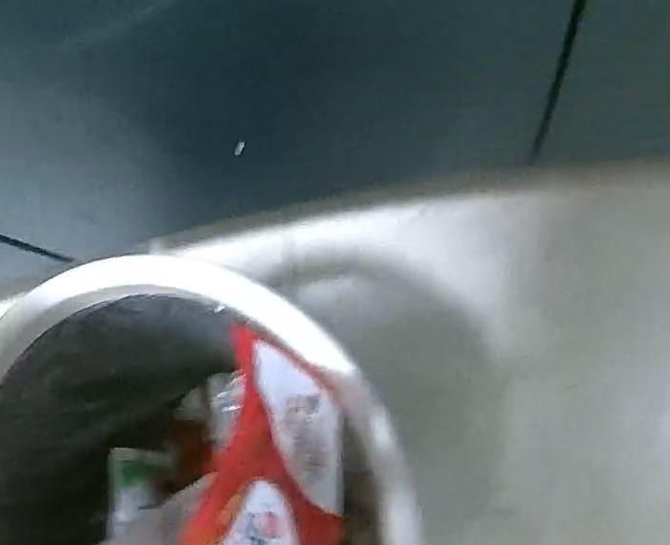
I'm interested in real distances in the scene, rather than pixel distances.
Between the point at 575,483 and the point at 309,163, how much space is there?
0.297m

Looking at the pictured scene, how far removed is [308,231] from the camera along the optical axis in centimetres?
46.4

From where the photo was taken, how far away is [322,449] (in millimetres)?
180

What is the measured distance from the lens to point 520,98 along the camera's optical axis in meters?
0.284

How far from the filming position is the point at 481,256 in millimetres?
439

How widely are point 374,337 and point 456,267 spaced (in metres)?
0.083

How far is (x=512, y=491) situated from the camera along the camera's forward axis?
1.314 ft

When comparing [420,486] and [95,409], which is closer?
[95,409]

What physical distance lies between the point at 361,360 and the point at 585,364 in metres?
0.171

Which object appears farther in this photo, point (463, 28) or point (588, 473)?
point (588, 473)

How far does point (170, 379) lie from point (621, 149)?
331 mm

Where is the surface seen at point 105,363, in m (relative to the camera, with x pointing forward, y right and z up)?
(0.286, -0.120, -0.044)

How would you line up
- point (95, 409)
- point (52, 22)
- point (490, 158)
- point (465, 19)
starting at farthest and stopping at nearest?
point (490, 158)
point (95, 409)
point (465, 19)
point (52, 22)

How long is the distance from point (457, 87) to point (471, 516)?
304mm

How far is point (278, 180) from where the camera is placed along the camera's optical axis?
1.194ft

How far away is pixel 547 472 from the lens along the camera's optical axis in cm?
39.8

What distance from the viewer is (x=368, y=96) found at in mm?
268

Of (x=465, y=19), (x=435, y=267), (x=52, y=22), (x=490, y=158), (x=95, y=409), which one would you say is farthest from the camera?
(x=435, y=267)

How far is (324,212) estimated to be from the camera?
46.5cm

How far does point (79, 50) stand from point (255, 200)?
0.702 feet

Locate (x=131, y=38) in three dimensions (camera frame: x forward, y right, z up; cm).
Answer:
(18.8, -6.9, 8.7)

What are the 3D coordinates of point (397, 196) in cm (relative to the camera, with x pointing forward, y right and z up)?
(45.7, 4.9, 6.1)

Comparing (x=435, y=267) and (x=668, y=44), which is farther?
(x=435, y=267)
